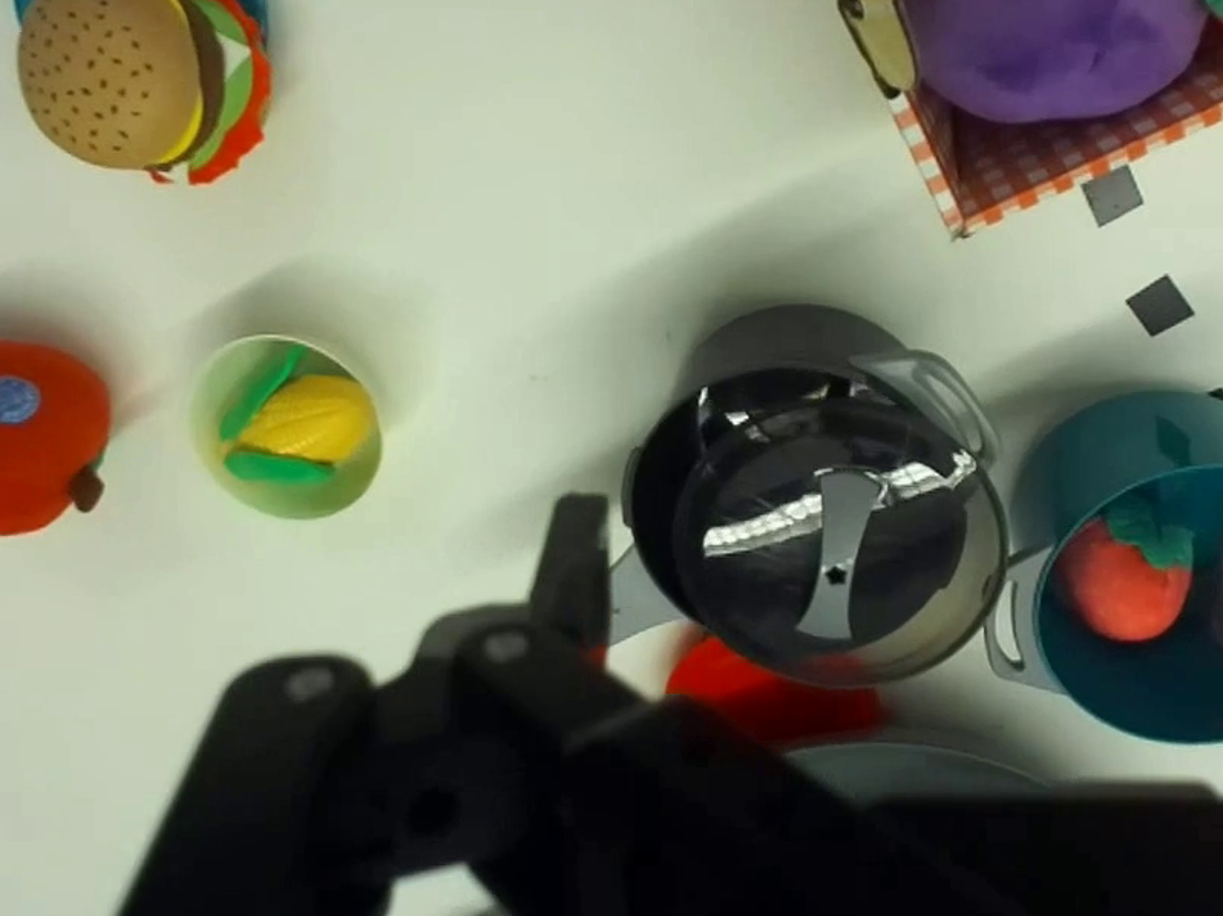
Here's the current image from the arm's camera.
- Moving a pointer rightward across the image, is the grey handle at pixel 1021,668 reached after the lid at pixel 837,535?
= yes
- Sweeping a sheet leftward across the whole view, which ends up covered last: the lid at pixel 837,535 or the grey handle at pixel 1021,668?
= the lid
